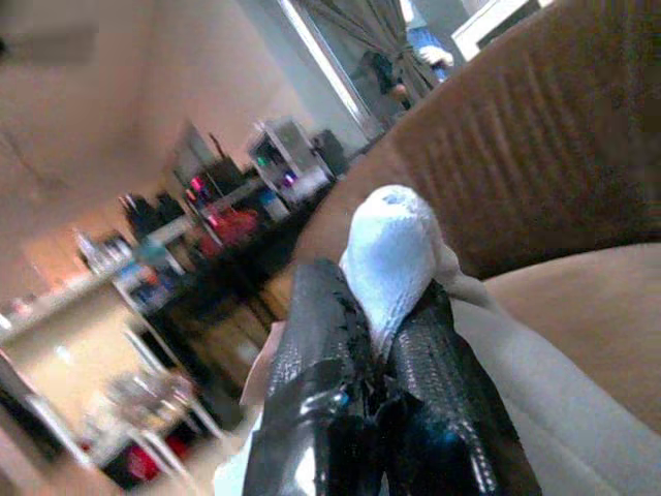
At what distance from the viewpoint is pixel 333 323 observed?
0.066 meters

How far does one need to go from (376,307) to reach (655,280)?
539mm

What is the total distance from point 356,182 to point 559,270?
418 mm

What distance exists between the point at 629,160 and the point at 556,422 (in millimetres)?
572

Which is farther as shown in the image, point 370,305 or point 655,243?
point 655,243

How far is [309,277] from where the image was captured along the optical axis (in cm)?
7.8

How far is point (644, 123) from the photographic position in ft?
1.633

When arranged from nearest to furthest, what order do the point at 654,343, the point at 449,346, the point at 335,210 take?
1. the point at 449,346
2. the point at 654,343
3. the point at 335,210

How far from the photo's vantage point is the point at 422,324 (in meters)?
0.069

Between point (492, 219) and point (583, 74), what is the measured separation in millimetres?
253

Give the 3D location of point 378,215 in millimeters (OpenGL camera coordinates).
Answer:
(8, 5, -69)

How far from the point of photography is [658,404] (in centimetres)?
32.7

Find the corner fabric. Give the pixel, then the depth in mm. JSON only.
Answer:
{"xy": [394, 254], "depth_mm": 71}

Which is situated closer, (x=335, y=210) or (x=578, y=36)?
(x=578, y=36)

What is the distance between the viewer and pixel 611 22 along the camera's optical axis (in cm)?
52.1

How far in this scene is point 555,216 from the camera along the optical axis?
640 mm

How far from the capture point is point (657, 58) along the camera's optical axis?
18.25 inches

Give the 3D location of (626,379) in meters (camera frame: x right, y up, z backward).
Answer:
(0.258, -0.117, -0.360)
